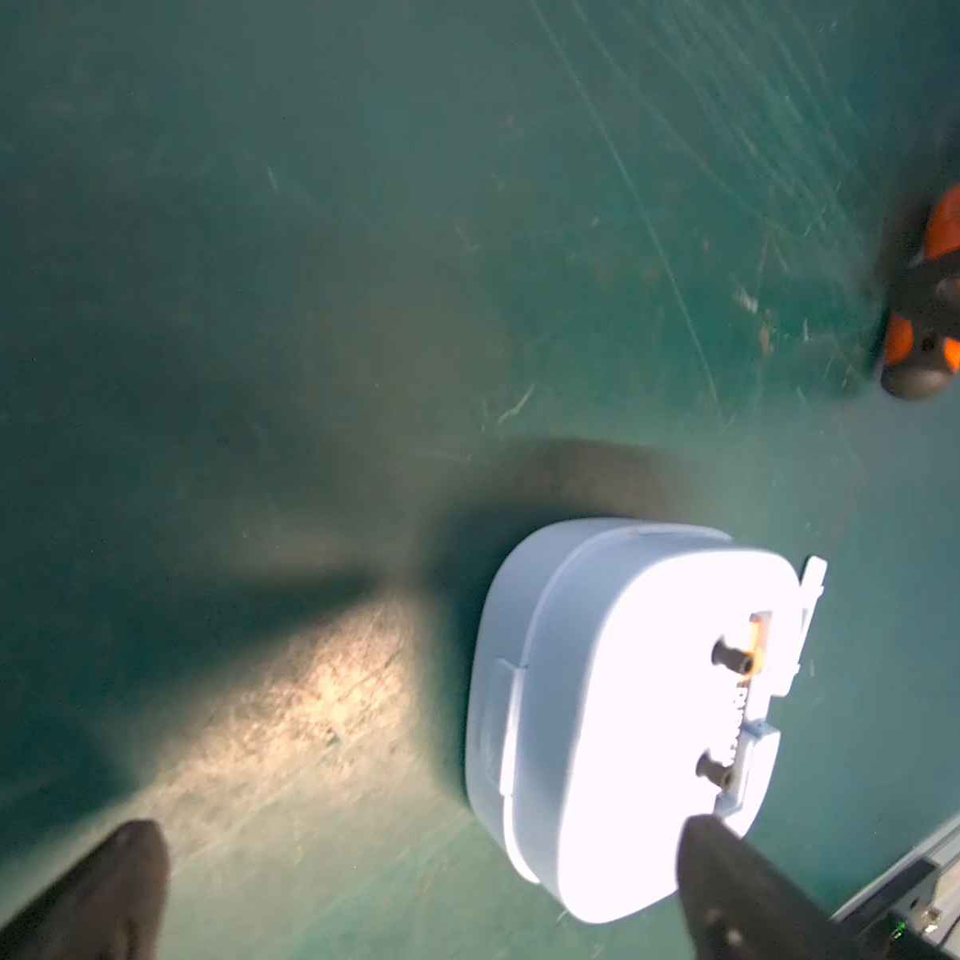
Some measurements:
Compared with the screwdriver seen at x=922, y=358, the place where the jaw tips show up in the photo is lower.
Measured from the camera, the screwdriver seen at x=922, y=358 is 21.1 centimetres away.
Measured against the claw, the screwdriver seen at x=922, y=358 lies right.
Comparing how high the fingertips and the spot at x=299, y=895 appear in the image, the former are higher.
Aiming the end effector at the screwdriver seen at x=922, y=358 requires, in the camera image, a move up.
